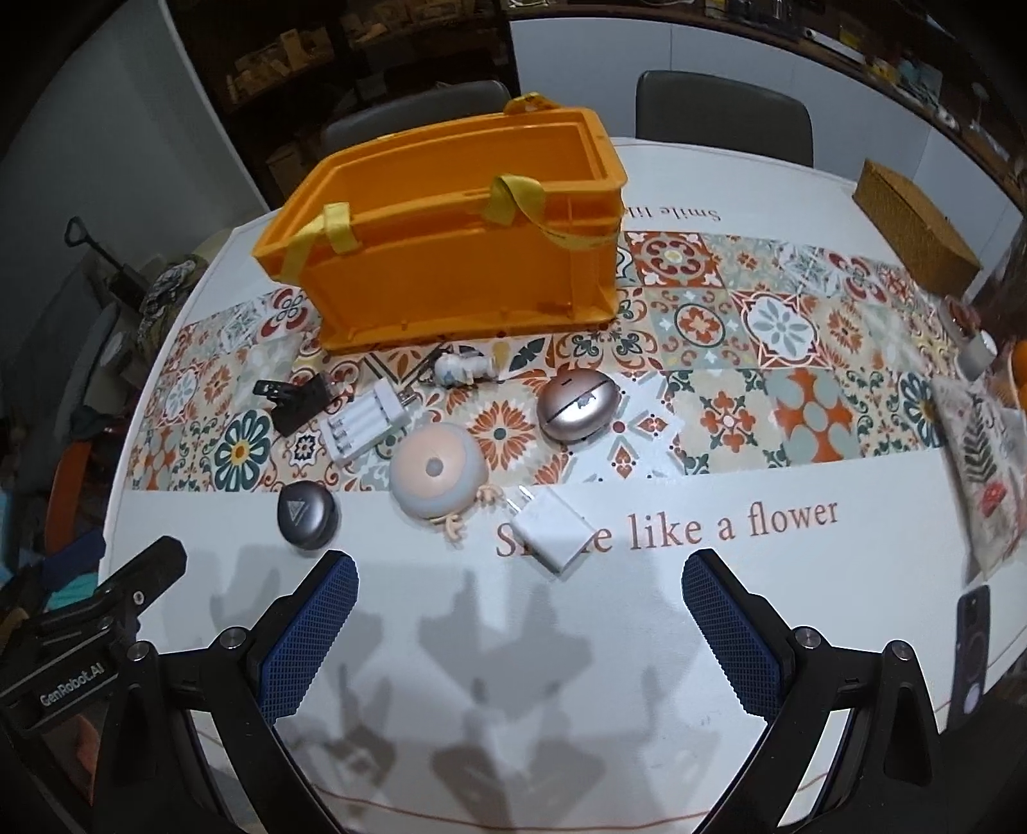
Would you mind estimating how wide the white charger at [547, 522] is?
47 millimeters
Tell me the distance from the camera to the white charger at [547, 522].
The camera is 250 millimeters from the white charger at [547, 522].
